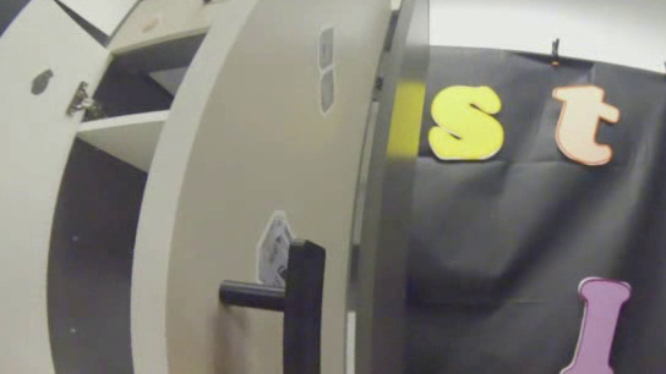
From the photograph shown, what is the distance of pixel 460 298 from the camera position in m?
0.80

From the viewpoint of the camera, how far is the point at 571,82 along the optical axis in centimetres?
90.3

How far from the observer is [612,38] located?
0.93 meters

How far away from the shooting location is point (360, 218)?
0.35 m

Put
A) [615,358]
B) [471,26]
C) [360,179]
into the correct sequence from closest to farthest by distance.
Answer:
[360,179], [615,358], [471,26]

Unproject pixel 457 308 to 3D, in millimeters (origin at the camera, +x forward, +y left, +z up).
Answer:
(809, -270, -312)

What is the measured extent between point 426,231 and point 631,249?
1.602 ft

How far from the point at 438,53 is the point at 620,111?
539mm

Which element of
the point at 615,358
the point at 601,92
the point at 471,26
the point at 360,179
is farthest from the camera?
the point at 471,26

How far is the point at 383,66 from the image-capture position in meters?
0.40

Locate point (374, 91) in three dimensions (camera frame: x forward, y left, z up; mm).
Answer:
(386, -36, 109)

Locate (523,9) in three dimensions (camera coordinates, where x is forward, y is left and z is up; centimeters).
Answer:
(106.5, -54.8, 69.3)

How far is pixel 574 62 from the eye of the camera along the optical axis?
0.92 m

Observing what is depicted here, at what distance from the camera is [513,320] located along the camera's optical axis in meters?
0.75

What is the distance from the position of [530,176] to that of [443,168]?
0.21 metres

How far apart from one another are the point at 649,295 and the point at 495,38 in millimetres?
931

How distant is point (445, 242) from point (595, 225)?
0.36 m

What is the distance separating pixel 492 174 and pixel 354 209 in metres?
0.63

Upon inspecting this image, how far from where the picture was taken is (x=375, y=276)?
33.8cm

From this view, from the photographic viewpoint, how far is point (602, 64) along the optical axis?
0.88 metres

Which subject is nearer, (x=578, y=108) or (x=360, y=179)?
(x=360, y=179)

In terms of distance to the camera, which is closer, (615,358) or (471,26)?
(615,358)

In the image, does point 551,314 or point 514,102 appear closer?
point 551,314
